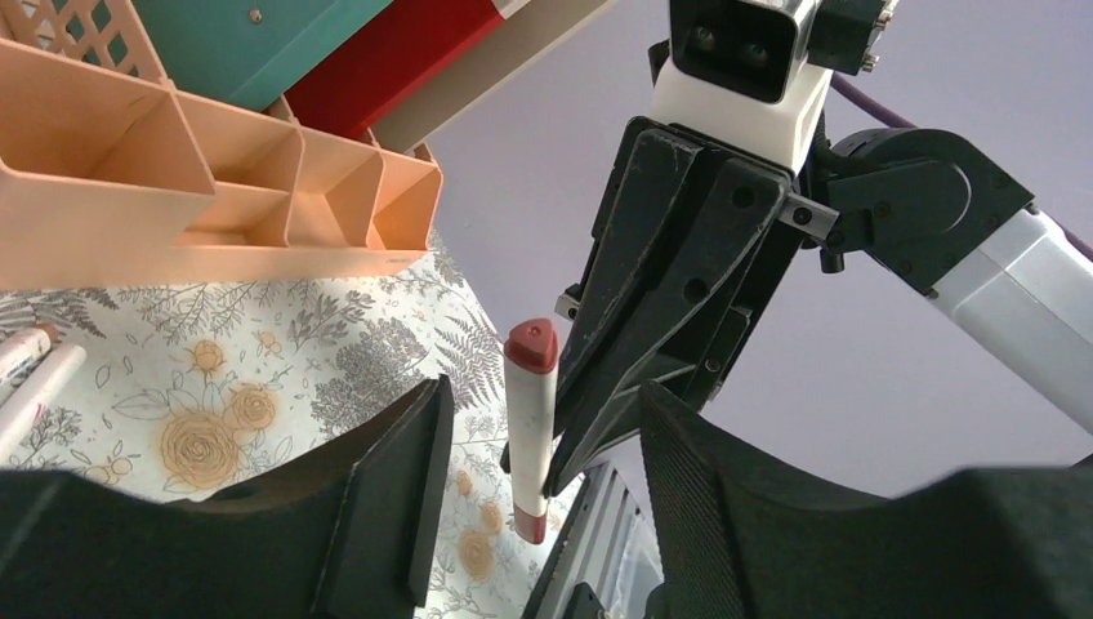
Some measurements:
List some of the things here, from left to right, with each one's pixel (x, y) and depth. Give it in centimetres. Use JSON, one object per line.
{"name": "peach plastic organizer", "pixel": [112, 174], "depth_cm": 28.9}
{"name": "teal box", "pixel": [246, 54], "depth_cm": 32.1}
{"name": "red box", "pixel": [410, 41], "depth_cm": 38.4}

